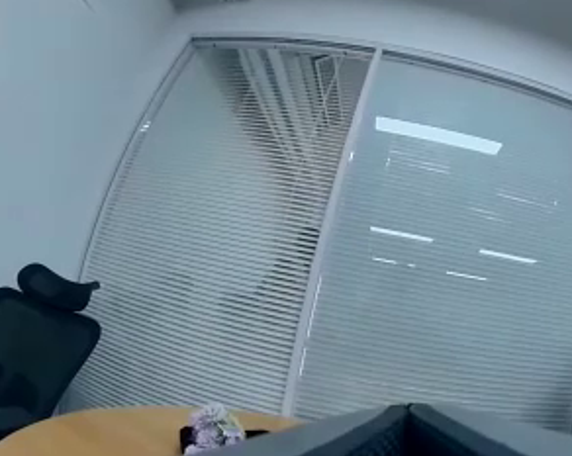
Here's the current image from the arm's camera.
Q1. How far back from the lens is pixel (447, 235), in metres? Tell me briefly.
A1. Pixel (447, 235) has a depth from the camera of 0.990 metres.

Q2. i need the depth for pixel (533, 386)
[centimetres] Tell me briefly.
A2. The camera sees pixel (533, 386) at a depth of 70.3 centimetres.

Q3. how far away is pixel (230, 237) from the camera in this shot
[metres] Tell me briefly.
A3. Seen from the camera, pixel (230, 237) lies at a depth of 1.225 metres.

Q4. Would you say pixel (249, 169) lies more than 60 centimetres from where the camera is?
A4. Yes.

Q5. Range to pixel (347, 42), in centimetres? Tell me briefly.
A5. The depth of pixel (347, 42) is 141.4 centimetres.

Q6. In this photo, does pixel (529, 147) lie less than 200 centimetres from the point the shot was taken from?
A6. Yes.

